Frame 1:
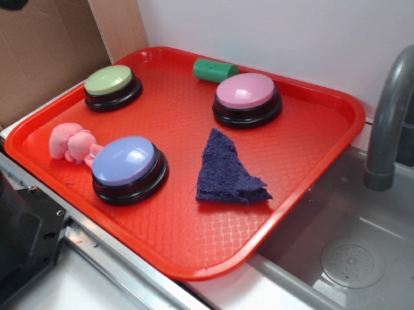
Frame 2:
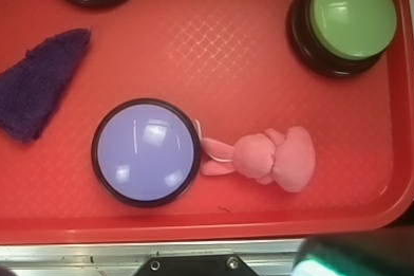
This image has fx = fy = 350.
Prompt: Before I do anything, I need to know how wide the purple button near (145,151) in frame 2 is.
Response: 8.3 cm

